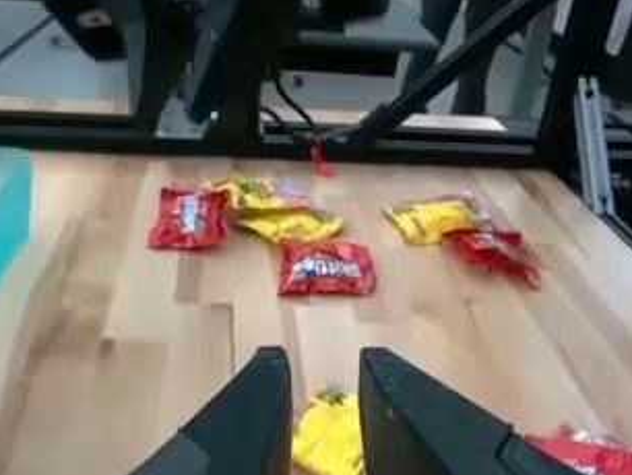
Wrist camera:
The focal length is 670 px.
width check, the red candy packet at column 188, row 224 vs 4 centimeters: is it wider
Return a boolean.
true
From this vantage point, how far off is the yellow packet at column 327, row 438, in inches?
13.8 inches
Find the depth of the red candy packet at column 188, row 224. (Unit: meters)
0.561 meters
